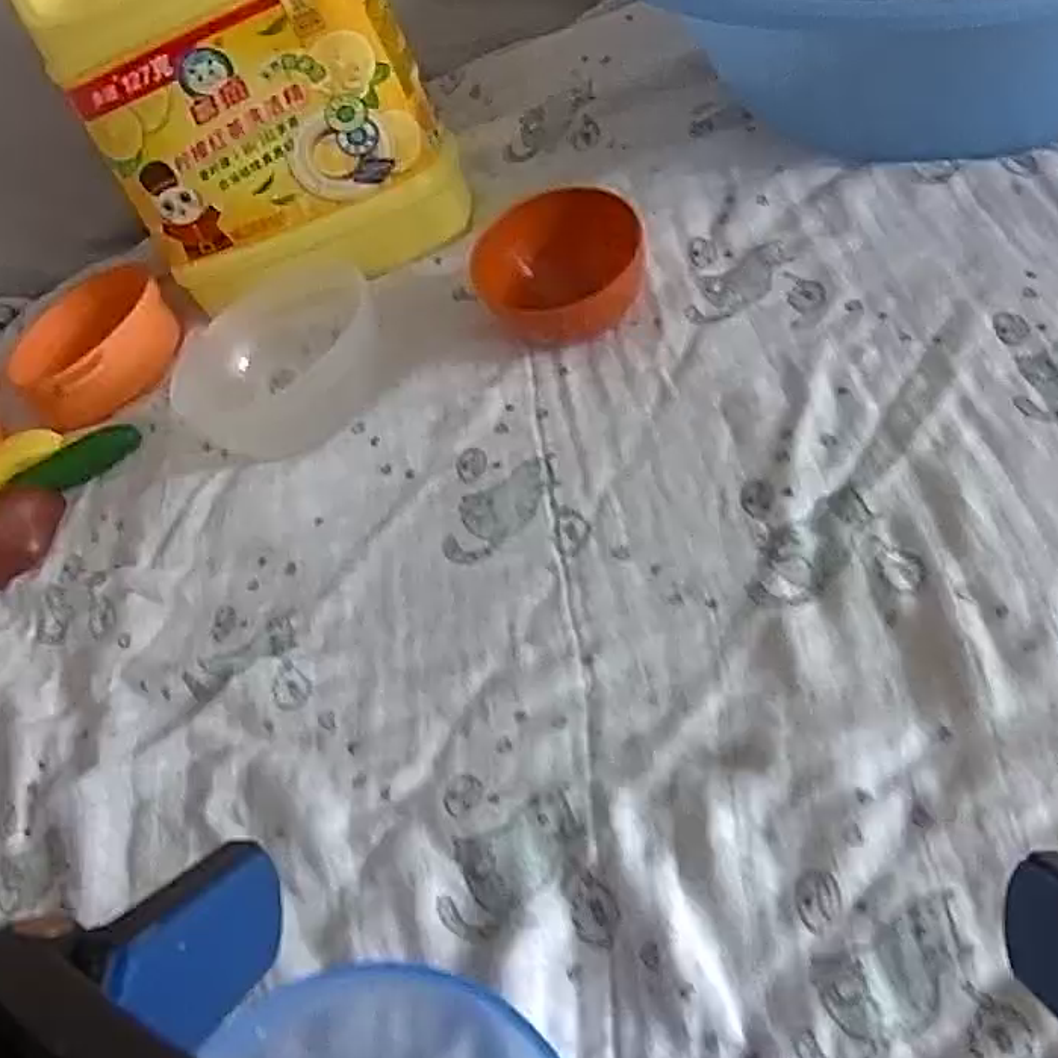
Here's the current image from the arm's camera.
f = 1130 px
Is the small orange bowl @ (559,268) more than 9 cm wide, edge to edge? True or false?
false
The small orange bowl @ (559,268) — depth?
427 mm
